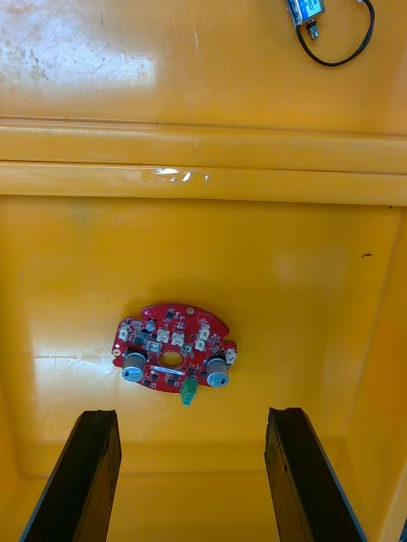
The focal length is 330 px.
| camera depth of the surface at 293,269 | 245 millimeters |
| depth to the surface at 27,261 | 232 millimeters |
| the surface at 376,229 rearward offset from the surface at 220,190 | 80 millimeters |
| viewer distance to the surface at 388,177 | 159 millimeters |
| the surface at 220,190 → the surface at 27,261 length | 153 millimeters |
| line length the surface at 376,229 to the surface at 388,177 | 88 millimeters |
